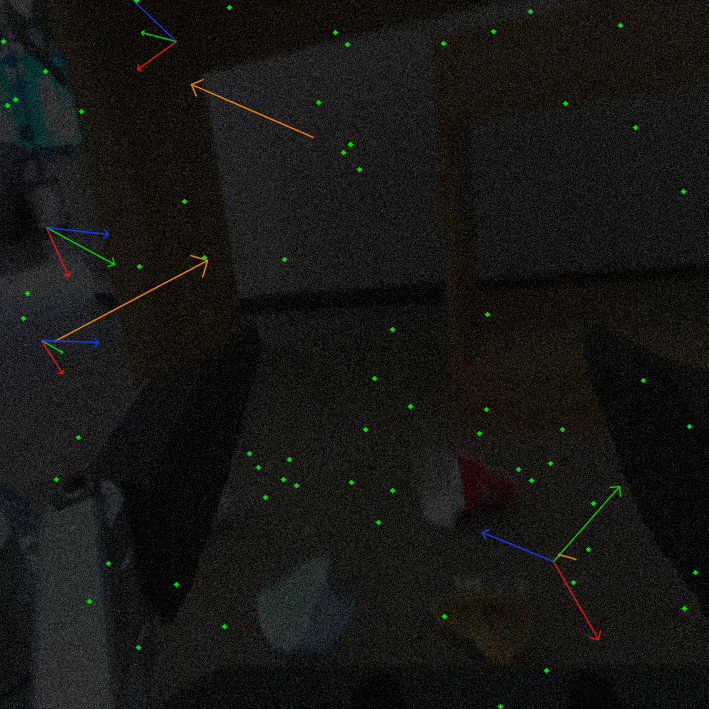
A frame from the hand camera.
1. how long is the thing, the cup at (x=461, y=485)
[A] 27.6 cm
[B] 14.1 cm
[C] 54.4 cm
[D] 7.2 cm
B
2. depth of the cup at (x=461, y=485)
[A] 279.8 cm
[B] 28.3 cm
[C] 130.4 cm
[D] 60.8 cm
D
